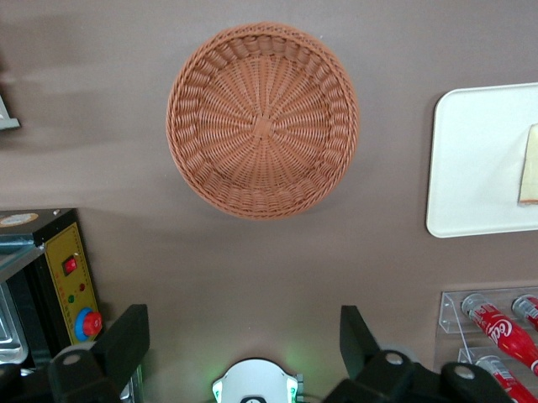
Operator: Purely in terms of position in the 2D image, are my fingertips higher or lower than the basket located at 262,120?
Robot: lower
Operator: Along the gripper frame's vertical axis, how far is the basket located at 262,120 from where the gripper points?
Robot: 0.128 m up
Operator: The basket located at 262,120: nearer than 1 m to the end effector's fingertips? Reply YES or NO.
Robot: YES
